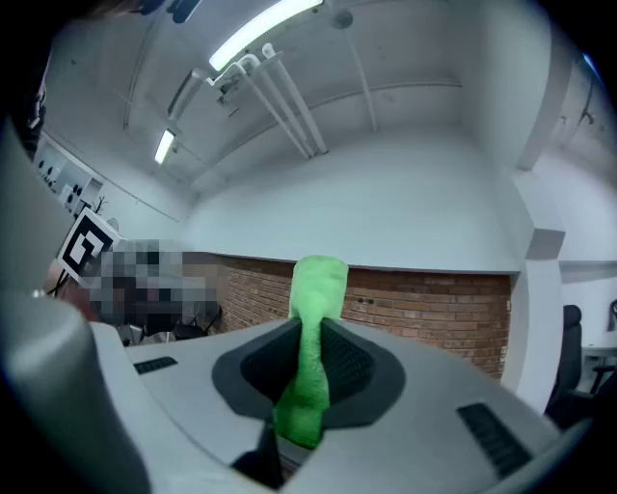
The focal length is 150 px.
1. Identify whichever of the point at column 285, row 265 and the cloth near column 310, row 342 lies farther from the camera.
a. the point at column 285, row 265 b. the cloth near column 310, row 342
a
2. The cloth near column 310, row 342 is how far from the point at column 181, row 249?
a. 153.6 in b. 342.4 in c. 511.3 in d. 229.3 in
a
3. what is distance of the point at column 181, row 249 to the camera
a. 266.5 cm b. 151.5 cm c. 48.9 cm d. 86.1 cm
a
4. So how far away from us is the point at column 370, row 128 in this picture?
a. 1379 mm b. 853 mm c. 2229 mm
a
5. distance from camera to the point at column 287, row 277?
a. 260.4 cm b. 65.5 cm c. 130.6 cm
c
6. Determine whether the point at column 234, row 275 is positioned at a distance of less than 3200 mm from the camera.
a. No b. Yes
b
